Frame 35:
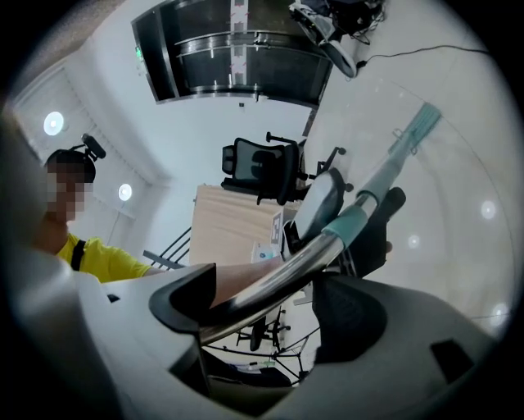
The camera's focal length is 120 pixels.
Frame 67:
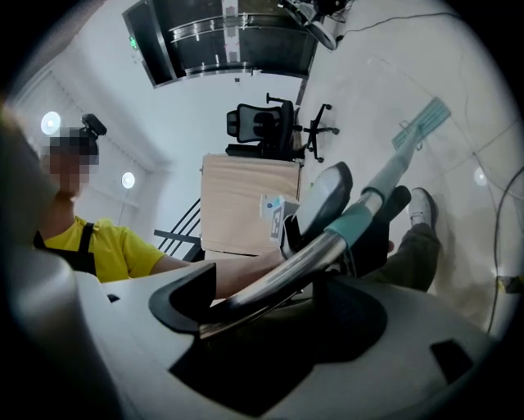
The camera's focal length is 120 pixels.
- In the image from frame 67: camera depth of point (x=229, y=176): 6.8 ft
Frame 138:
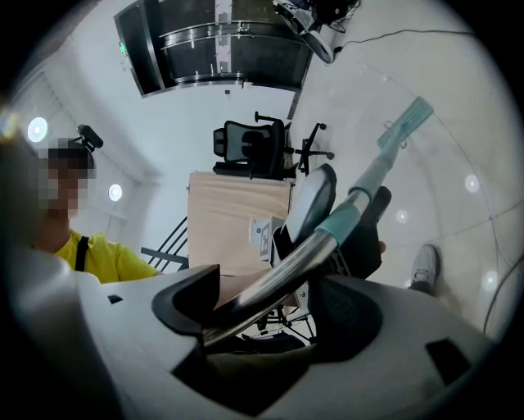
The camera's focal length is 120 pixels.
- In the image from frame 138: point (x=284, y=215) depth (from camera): 6.8 ft
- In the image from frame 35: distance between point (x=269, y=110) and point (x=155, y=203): 16.6 ft
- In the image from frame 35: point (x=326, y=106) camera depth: 4.4 ft
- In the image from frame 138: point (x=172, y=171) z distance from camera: 12.7 ft
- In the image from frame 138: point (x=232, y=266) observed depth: 6.8 ft
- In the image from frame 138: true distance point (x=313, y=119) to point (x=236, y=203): 5.5 ft
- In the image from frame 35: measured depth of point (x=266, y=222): 6.3 ft
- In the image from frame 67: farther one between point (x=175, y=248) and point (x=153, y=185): Point (x=153, y=185)
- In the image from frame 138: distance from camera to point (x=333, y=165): 3.1 ft
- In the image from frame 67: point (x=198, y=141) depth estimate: 10.9 ft
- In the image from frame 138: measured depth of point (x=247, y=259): 6.8 ft
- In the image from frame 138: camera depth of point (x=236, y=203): 6.6 ft
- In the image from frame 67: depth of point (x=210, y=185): 6.9 ft
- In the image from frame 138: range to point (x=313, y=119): 4.3 ft
